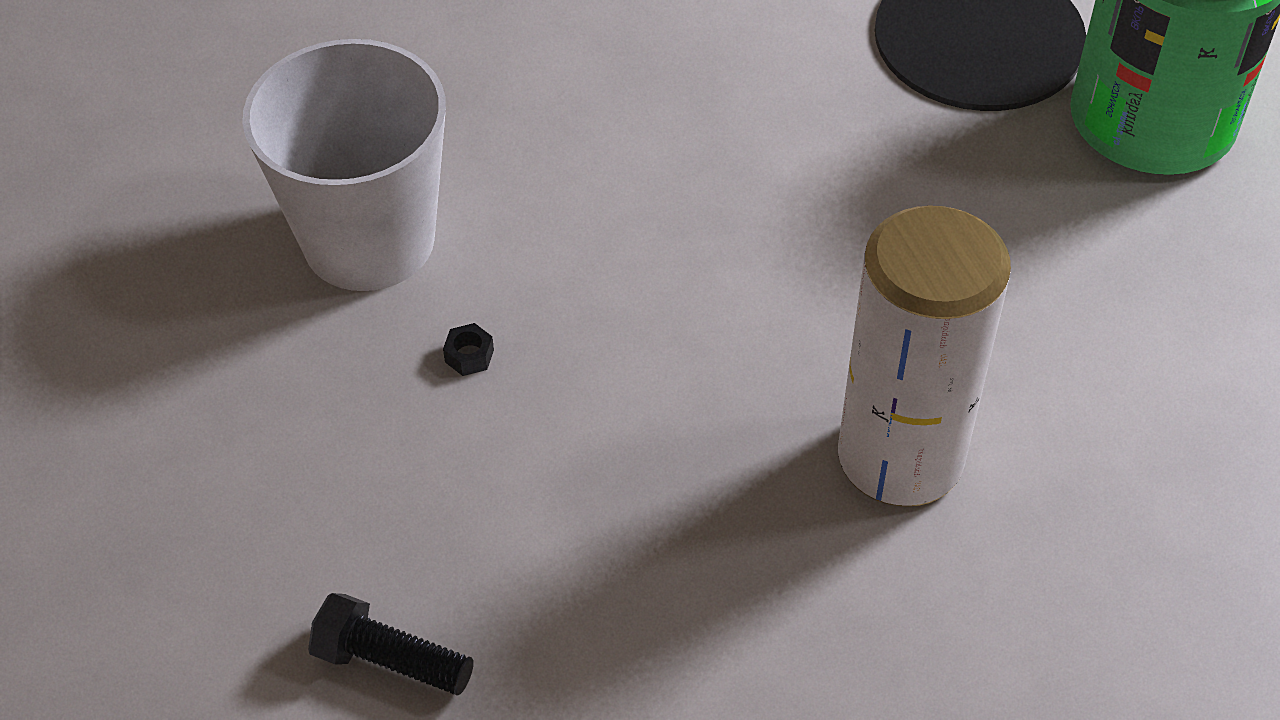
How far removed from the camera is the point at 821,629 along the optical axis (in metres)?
0.738

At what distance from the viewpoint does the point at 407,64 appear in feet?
2.669

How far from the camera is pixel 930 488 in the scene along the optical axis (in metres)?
0.758

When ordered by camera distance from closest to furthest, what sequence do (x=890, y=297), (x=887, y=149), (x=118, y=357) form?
(x=890, y=297) < (x=118, y=357) < (x=887, y=149)

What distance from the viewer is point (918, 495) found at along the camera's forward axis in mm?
761

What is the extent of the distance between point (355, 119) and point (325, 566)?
8.32 inches

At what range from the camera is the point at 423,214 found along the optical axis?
81.6cm

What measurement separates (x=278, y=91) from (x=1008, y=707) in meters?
0.401

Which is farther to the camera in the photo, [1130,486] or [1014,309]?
[1014,309]

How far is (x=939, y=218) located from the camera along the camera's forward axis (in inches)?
27.11

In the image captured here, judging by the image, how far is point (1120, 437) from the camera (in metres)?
0.792

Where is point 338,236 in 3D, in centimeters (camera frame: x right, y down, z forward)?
(-12.9, -5.3, 80.2)

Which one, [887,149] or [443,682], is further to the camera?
[887,149]

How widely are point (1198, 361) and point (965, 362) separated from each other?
0.571 feet

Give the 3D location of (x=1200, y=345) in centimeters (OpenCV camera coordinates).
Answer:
(24.6, -0.6, 82.1)

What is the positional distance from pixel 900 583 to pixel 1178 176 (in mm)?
265

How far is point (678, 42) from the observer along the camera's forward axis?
36.88 inches

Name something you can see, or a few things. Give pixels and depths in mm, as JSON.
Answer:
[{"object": "nut", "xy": [467, 339], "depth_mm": 820}, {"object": "bolt", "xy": [383, 645], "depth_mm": 714}]
